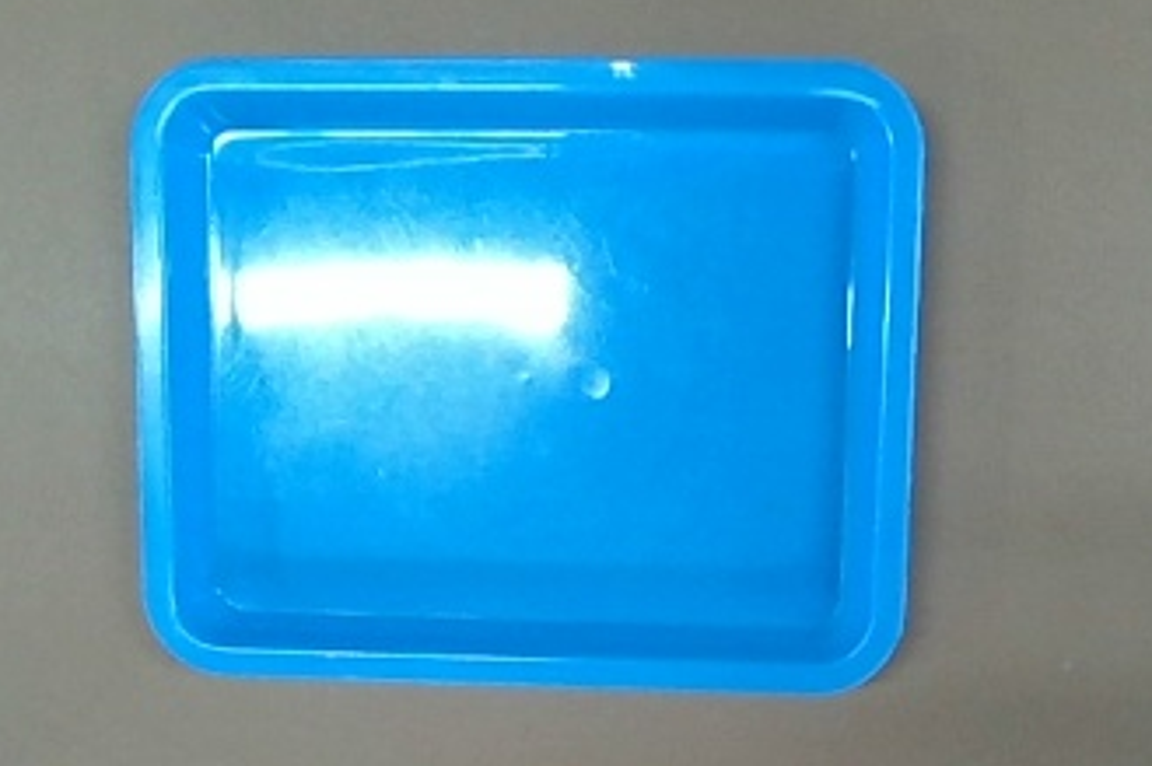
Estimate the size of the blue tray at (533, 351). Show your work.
True size ~ 33.1 cm
Opposite edges: (138, 376), (912, 376)
Apparent size = 912 - 138 = 774 px
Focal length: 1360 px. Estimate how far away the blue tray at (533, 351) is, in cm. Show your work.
Distance = focal length * true size / apparent size = 1360 * 33.1 / 774 = 58.2 cm
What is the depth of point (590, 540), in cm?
61.1
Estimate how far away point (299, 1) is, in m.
0.586
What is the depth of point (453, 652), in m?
0.600
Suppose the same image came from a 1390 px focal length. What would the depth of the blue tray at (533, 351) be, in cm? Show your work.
Distance = focal length * true size / apparent size = 1390 * 33.1 / 774 = 59.4 cm
